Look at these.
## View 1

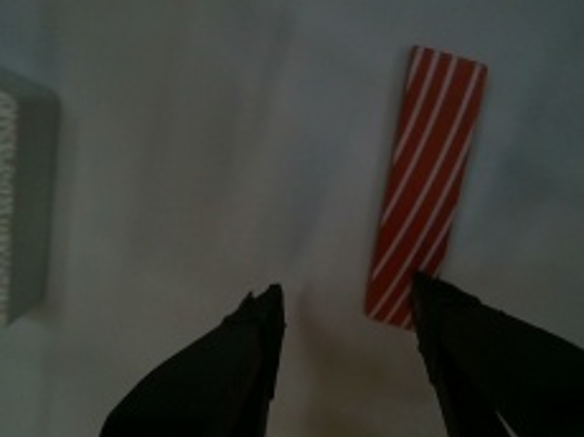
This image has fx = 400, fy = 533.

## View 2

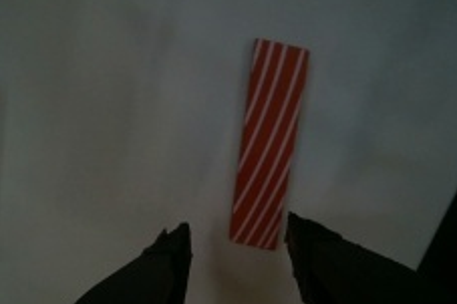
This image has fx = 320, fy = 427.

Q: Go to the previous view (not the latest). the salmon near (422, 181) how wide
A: It's about 1.0 inches across.
